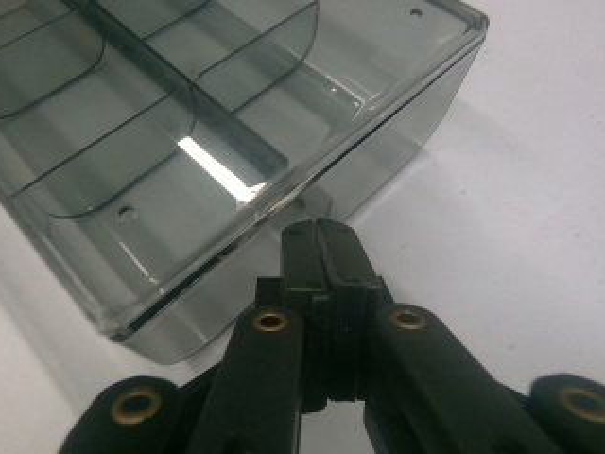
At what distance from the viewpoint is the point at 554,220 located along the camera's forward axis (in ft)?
0.478

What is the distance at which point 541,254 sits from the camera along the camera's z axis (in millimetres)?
139

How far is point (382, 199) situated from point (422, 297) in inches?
1.43

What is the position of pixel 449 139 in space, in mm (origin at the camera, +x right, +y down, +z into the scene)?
(55, -33, 160)

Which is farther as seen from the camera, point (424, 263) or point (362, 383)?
point (424, 263)

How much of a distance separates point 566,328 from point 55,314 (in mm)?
152

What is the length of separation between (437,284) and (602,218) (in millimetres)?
64

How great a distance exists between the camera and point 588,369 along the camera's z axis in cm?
12.2

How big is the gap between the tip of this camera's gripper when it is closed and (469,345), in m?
0.057

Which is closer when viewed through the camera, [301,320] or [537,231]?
[301,320]

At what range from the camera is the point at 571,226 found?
14.5 cm

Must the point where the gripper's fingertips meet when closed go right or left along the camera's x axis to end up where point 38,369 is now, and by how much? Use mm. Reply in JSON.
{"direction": "left", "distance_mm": 74}

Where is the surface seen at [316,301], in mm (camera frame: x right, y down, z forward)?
(2, 13, 72)

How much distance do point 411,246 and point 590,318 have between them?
0.181ft

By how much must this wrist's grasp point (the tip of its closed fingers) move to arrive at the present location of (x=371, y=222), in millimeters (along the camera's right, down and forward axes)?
(24, -10, 28)

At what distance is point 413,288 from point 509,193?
5.3 centimetres

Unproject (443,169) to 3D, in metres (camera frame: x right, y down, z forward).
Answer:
(0.051, -0.021, 0.153)

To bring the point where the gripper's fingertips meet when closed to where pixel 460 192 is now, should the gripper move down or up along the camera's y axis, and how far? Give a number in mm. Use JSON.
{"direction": "up", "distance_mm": 21}

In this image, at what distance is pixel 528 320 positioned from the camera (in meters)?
0.128

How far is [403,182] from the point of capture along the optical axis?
0.490 feet

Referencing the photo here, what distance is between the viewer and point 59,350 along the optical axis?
0.365 ft

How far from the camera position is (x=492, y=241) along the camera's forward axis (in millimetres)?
141

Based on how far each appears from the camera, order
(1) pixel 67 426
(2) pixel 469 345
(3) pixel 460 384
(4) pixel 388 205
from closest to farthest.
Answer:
(3) pixel 460 384, (1) pixel 67 426, (2) pixel 469 345, (4) pixel 388 205

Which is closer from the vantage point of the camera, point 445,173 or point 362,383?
point 362,383

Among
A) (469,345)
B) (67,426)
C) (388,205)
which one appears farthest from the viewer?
(388,205)

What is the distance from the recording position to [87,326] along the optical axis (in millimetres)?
114

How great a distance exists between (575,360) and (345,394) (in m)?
0.084
